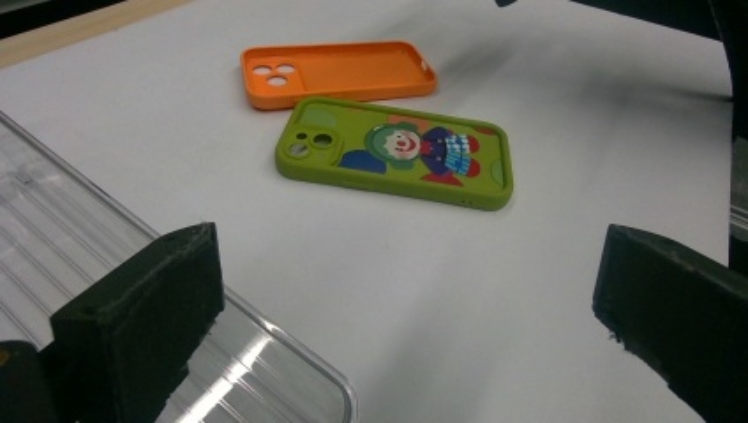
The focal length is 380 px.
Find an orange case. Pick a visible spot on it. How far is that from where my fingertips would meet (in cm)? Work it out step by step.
Where the fingertips would meet: at (406, 236), depth ≈ 11.4 cm
Orange case: at (339, 73), depth ≈ 32.3 cm
Ahead = object depth - fingertip depth = 32.3 - 11.4 = 20.9 cm
Right of the fingertips ≈ -3.9 cm
Down from the fingertips ≈ -12.4 cm
Distance = √(ahead² + right² + down²) = √(20.9² + (-3.9)² + (-12.4)²) = 24.6 cm
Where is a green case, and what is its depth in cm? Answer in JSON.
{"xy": [394, 152], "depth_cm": 24.9}
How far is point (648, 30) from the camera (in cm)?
43.8
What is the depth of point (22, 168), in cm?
22.9
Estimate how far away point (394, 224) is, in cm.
22.5
